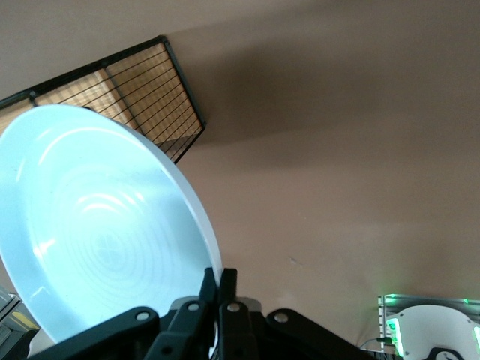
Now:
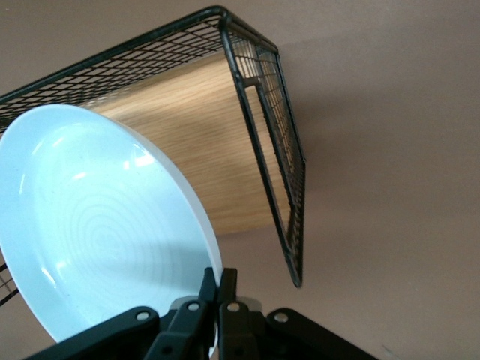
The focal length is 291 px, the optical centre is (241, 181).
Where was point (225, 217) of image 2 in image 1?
hidden
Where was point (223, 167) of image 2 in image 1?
hidden
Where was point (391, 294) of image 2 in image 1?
[288, 220]
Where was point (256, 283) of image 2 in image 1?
hidden
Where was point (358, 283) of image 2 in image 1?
[263, 213]
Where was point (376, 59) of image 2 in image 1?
[241, 42]
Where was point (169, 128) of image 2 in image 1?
hidden
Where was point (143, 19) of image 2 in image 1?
[62, 11]
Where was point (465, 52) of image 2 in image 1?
[306, 37]
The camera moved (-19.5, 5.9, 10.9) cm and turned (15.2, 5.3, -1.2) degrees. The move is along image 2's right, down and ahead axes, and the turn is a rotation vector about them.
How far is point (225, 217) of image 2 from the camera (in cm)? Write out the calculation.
Match in image 1: hidden, so can't triangulate
Depth by eye ≈ 26.9 cm
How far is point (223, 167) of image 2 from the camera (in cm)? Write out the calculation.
Match in image 1: hidden, so can't triangulate
Depth by eye ≈ 25.0 cm
